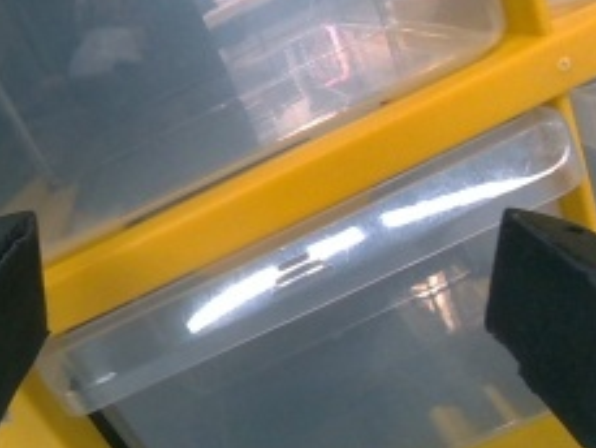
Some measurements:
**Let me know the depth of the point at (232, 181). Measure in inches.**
I'd say 4.4 in.

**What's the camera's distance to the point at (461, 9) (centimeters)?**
Around 11.3 cm.

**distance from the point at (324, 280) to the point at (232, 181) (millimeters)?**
About 27 mm.

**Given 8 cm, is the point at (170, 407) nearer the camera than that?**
no

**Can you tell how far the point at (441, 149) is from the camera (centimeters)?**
Close to 11.4 cm.

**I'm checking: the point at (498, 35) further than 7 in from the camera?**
no

